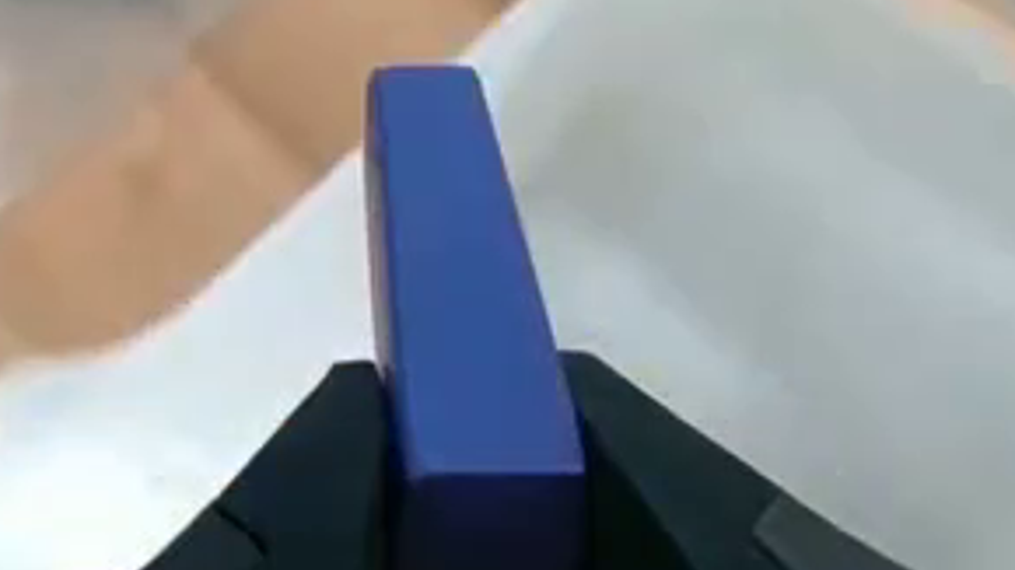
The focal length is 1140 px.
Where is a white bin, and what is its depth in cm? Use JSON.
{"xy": [981, 225], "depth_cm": 23.5}
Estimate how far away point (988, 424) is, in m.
0.221
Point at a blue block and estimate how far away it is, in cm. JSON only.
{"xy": [484, 564], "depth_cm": 8.4}
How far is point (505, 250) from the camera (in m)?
0.106
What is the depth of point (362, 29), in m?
0.299
